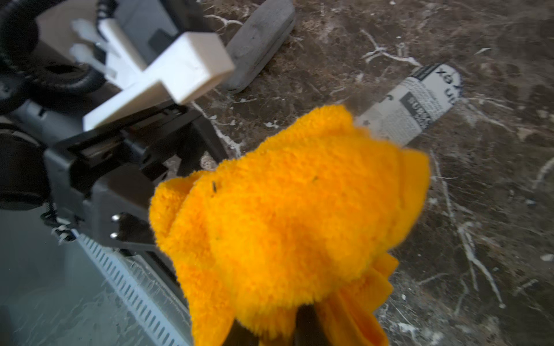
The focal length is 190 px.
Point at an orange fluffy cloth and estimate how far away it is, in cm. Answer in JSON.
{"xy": [278, 231], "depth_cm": 6.0}
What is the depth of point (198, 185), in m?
0.076
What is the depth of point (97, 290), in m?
0.327
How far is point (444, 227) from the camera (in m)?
0.232
